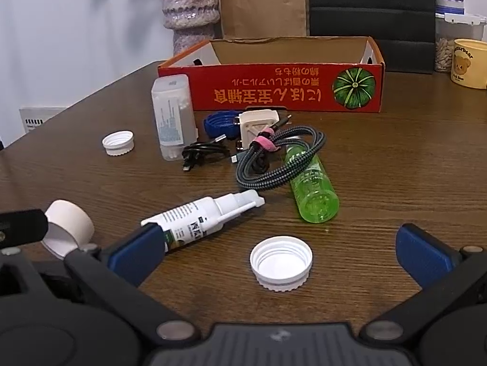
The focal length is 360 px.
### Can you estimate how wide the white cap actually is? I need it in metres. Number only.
0.04

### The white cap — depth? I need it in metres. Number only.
0.22

